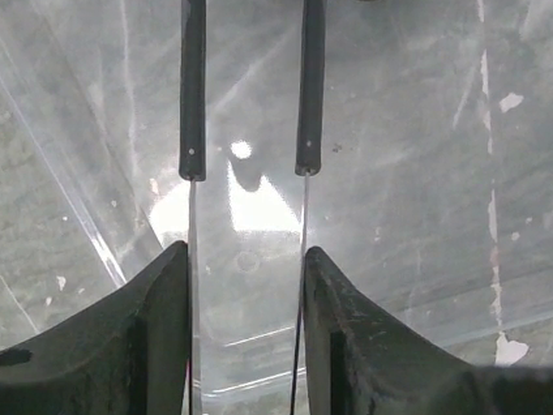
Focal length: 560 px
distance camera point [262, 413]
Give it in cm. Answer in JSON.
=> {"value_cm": 29}
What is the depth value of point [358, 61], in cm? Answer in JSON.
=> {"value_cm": 21}
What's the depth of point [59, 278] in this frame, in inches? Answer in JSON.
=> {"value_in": 10}
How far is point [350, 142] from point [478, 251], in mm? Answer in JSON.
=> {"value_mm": 76}
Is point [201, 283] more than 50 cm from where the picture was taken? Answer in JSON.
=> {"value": false}
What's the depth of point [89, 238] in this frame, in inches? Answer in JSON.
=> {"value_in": 10}
